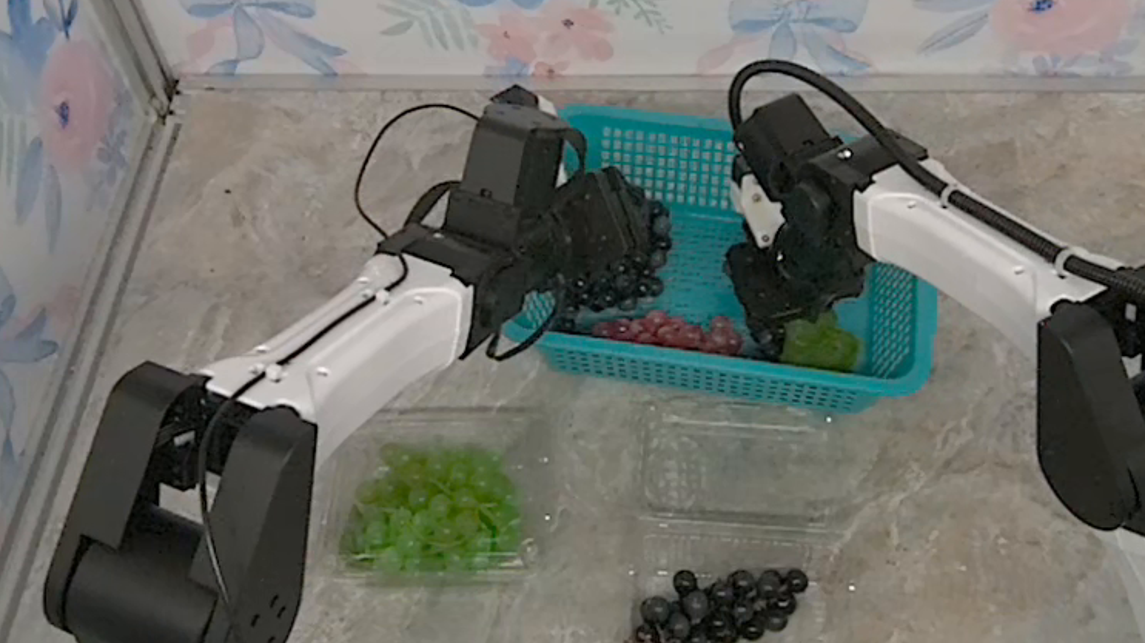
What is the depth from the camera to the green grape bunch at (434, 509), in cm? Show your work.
Physical size ≈ 9.7 cm
Edges: (434, 443), (434, 575)
Size in pixels = 575 - 443 = 132 px
Focal length ≈ 1150 px
Depth = focal length · physical size / size in pixels = 1150 · 9.7 / 132 = 84.5 cm
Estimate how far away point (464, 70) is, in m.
1.25
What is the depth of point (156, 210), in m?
1.13
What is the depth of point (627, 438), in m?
0.97
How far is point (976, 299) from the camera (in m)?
0.68
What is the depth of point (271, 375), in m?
0.53
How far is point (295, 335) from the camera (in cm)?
57.1
